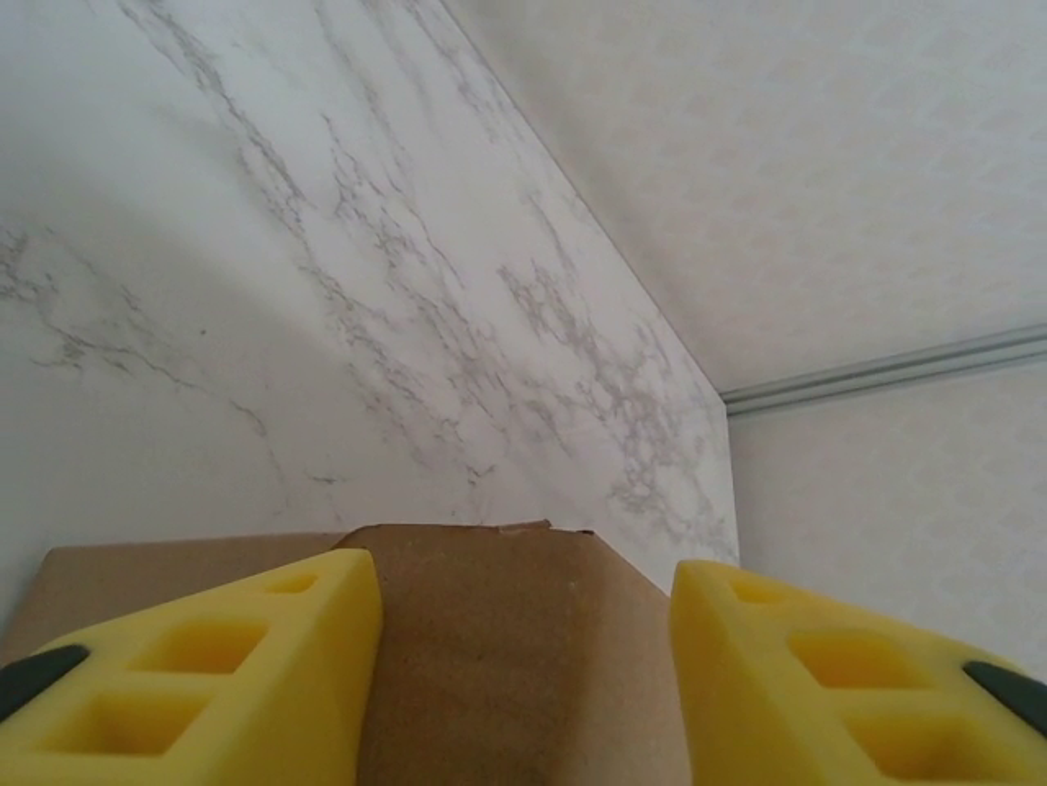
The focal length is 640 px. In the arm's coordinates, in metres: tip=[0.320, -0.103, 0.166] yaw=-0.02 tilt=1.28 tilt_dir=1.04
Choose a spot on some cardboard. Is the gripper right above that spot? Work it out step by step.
Cardboard: pixel (558, 606)
Going straight down, the gripper lands at: (527, 590)
Gap right in the picture: about 0.002 m
Gap up in the picture: about -0.002 m
Picture right, in the arm's axes = (cos(yaw), sin(yaw)) = (cos(-0.02), sin(-0.02)) = (1.000, -0.020)
Picture up, in the arm's axes = (-sin(yaw), cos(yaw)) = (0.020, 1.000)
Move = gap right * picture right + gap up * picture up = 0.002 * (1.000, -0.020) + (-0.002) * (0.020, 1.000) = (0.002, -0.002) m
Target = tip + move = (0.320, -0.103) + (0.002, -0.002) = (0.322, -0.105) m
Distance to move = sqrt(0.002^2 + (-0.002)^2) = 0.003 m
Lined up (within 0.02 m)? 0.003 < 0.02, so yes
